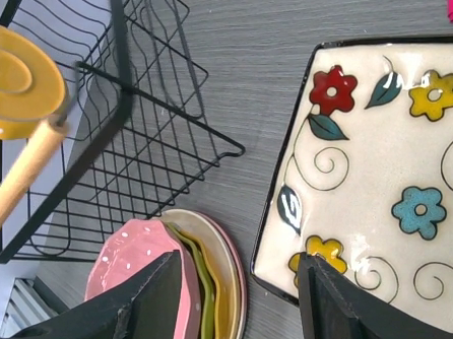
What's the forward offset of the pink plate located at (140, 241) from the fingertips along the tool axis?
~16.9 cm
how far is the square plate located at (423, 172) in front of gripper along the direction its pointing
~11.5 cm
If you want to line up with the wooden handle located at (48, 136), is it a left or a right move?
left
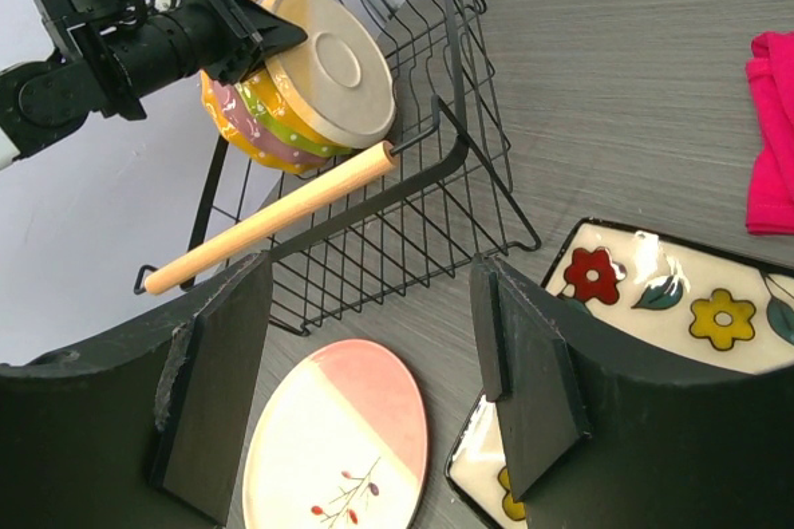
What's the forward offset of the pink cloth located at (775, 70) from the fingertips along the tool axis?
~23.4 cm
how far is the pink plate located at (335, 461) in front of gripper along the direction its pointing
~4.0 cm
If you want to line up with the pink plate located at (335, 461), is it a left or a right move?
left
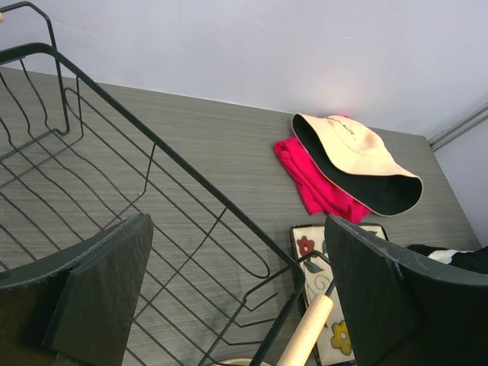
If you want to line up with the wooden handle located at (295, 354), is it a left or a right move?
right
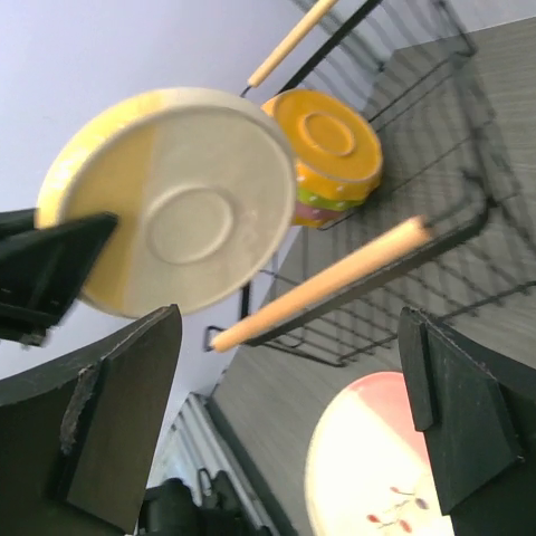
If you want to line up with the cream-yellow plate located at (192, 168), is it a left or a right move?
left
